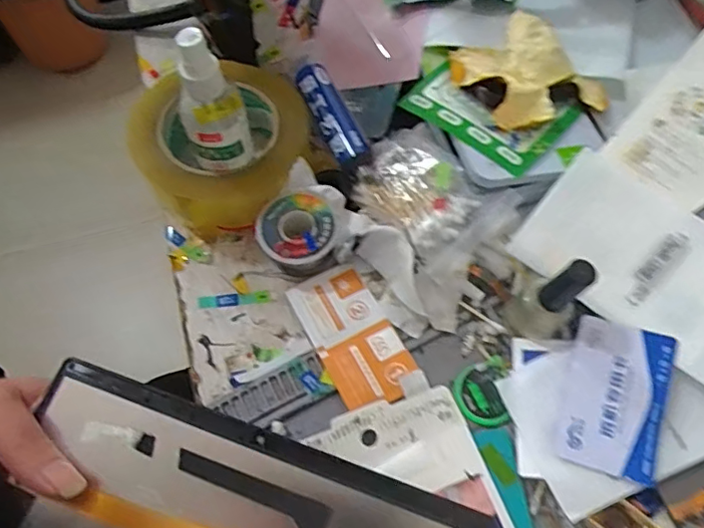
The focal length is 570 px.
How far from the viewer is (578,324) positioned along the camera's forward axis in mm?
344

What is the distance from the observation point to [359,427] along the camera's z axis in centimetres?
33.4

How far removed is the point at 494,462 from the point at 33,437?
0.813ft

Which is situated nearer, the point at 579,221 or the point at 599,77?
the point at 579,221

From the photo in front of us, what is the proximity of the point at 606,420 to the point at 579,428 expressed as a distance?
0.64 inches

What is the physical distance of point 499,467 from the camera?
12.97 inches

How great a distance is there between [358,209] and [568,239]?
0.464ft

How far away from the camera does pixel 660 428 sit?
12.56 inches

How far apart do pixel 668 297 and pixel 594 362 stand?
0.060 m

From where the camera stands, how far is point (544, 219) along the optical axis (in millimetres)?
362

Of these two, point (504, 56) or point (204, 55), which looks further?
point (504, 56)

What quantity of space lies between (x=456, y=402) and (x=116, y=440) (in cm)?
19.1

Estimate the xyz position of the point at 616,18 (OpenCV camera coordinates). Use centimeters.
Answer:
(19.3, -17.9, 41.4)

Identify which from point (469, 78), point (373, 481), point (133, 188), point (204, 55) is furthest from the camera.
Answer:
point (133, 188)

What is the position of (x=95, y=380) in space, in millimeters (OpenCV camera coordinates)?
(-139, 63, 308)

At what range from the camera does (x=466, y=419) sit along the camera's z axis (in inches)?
13.52

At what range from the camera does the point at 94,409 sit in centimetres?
30.0

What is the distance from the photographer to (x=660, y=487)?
311 mm

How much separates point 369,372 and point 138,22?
359 millimetres

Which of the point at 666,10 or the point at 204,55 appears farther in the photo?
the point at 666,10

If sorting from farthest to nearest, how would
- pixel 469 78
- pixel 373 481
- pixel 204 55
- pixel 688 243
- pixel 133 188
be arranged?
pixel 133 188 > pixel 469 78 > pixel 688 243 > pixel 204 55 > pixel 373 481

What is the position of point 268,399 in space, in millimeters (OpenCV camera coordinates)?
(-51, 84, 350)

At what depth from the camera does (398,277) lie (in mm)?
371
